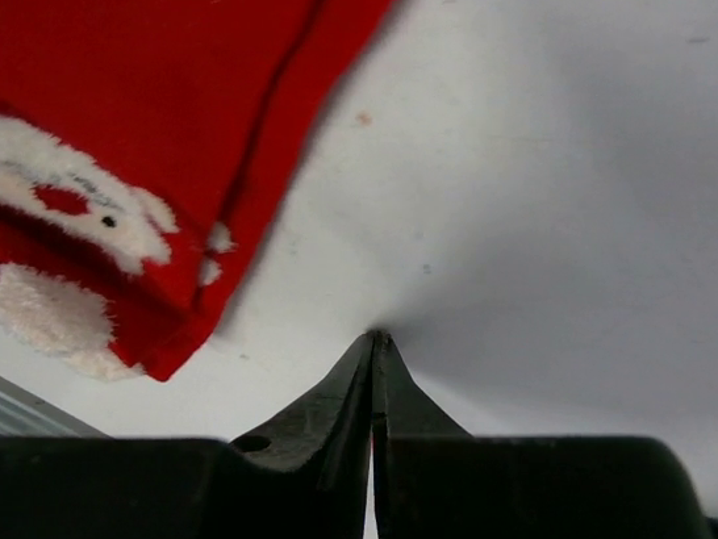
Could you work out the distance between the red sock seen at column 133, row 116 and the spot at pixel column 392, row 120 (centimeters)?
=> Approximately 5.0 centimeters.
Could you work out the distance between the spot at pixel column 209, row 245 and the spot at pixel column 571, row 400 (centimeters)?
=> Approximately 10.5 centimeters.
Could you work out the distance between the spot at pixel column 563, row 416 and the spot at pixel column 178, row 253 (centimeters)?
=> Approximately 11.5 centimeters.
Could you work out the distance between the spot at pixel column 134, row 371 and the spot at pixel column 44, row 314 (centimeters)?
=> Approximately 2.8 centimeters.
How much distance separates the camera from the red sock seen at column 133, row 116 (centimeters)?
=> 10.2 centimeters, roughly.
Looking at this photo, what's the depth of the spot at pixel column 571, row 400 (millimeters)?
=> It's roughly 141 millimeters from the lens.
